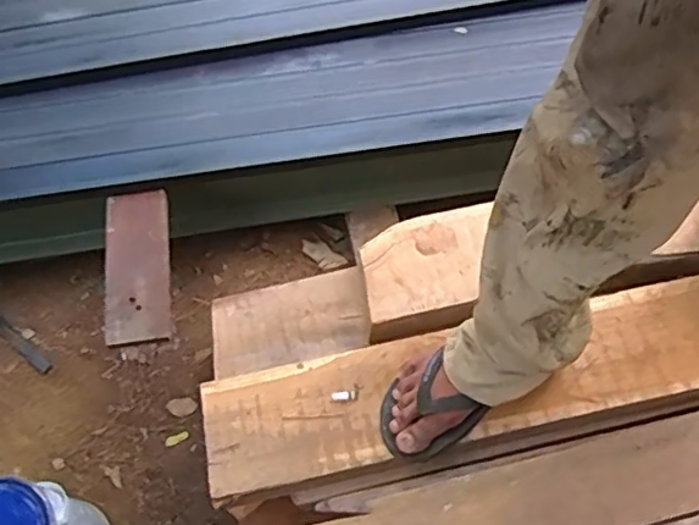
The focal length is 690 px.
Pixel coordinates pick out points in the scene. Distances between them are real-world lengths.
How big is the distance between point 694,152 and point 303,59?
0.724 m

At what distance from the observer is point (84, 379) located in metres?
1.200

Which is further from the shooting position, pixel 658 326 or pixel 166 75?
pixel 166 75

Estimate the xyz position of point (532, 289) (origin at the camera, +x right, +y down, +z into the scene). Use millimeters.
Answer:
(189, 28, 705)

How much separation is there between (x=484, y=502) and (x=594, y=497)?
0.378ft

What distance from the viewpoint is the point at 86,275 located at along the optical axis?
4.164ft

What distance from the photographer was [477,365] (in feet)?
2.538

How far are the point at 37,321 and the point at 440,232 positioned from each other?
2.447ft

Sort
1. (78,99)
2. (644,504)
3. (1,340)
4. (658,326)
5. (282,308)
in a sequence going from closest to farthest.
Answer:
1. (644,504)
2. (658,326)
3. (282,308)
4. (78,99)
5. (1,340)

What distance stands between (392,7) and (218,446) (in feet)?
2.620

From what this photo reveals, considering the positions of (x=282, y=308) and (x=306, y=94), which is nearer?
(x=282, y=308)

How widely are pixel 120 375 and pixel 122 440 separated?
0.366ft

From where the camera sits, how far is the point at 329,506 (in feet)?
2.696

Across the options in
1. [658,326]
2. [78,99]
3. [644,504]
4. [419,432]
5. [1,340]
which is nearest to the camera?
[644,504]

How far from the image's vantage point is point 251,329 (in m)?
1.005

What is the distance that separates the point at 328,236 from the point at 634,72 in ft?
2.686

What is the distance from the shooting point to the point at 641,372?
2.812ft

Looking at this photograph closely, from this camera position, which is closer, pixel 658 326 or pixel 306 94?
pixel 658 326

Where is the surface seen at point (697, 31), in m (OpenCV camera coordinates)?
(0.243, -0.161, 0.473)

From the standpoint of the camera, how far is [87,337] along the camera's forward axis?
4.029ft

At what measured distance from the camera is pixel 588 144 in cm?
57.6

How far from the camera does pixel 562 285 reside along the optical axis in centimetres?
68.4

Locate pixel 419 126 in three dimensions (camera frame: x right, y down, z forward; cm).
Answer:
(11.1, -21.7, 110.0)
